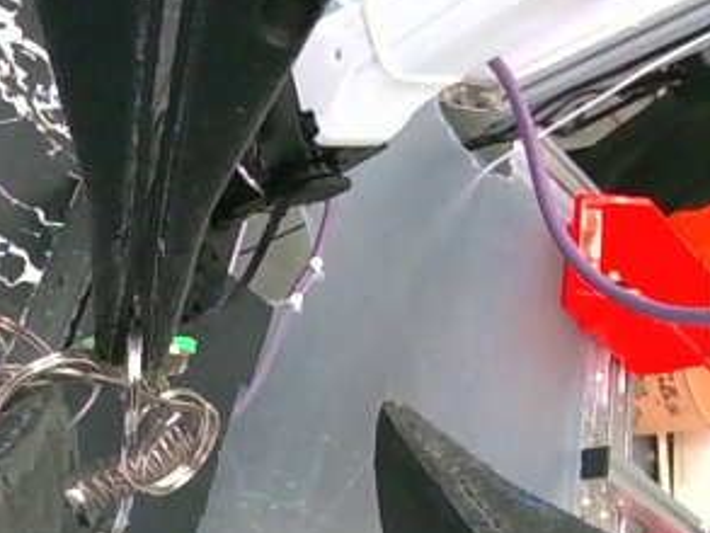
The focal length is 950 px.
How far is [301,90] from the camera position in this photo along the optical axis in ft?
1.656

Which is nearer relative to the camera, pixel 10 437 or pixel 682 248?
pixel 10 437

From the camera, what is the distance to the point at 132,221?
0.491 feet

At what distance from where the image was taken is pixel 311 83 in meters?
0.500

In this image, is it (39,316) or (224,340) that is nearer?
(39,316)

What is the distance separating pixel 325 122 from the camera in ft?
1.640

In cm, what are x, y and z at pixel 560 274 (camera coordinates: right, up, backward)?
(19.7, -0.9, -96.0)

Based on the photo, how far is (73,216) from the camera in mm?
549

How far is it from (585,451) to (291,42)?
2.716 ft

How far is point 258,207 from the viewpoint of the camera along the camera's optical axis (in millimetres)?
582

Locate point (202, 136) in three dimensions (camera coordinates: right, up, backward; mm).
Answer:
(-23, 19, -139)

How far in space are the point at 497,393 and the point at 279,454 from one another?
267mm

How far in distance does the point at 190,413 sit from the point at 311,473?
1.502 ft

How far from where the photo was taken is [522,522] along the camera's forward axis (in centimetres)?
9.5

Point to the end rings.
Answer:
(165, 437)

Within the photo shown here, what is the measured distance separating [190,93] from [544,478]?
0.761 meters

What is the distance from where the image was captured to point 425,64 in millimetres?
465
